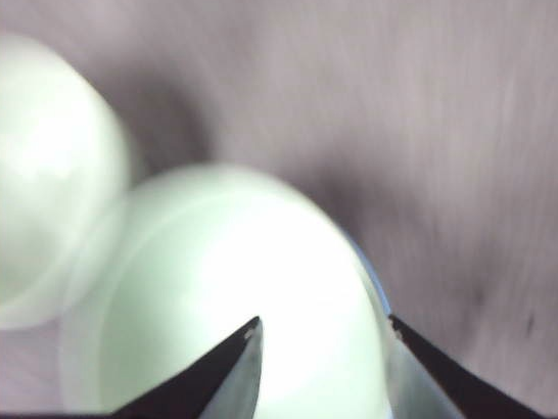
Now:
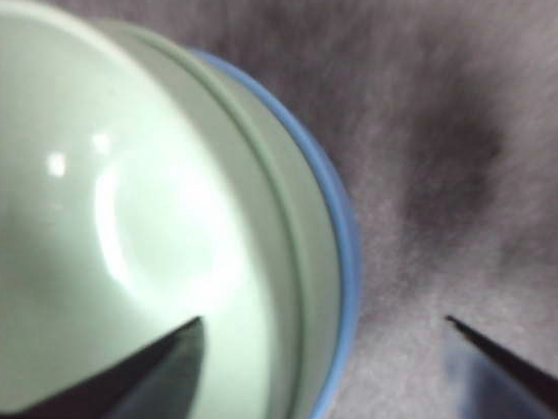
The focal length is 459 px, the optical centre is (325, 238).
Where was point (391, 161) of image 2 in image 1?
[404, 297]
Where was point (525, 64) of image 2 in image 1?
[501, 248]
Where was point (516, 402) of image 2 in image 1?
on the gripper
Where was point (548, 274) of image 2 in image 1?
[513, 394]
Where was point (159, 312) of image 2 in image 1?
hidden
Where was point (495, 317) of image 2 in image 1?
out of view
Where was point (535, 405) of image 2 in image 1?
on the gripper
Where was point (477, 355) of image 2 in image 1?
on the gripper
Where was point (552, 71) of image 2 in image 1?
[518, 255]
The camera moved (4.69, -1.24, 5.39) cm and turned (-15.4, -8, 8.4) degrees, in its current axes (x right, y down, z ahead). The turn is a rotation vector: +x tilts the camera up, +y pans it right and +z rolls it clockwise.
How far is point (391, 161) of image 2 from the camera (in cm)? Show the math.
Same point in image 1: (404, 297)
Lens distortion: small
Corrected for the turn = (404, 297) rotated by (15.4, 8, -8.4) degrees = (472, 155)
Shift in x = 472 - 391 = 81 px
Pixels from centre = 472 - 325 = 147 px
Depth = (focal length * move right - pixels from centre * move ahead) / shift = (459 * 4.69 - 147 * 5.39) / 81 = (2152.71 - 792.33) / 81 = 1360.38 / 81 = 16.8 cm
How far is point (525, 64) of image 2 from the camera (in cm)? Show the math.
Same point in image 1: (501, 248)
Lens distortion: small
Corrected for the turn = (501, 248) rotated by (15.4, 8, -8.4) degrees = (578, 84)
Shift in x = 578 - 525 = 53 px
Pixels from centre = 578 - 325 = 253 px
Depth = (focal length * move right - pixels from centre * move ahead) / shift = (459 * 4.69 - 253 * 5.39) / 53 = (2152.71 - 1363.67) / 53 = 789.04 / 53 = 14.9 cm
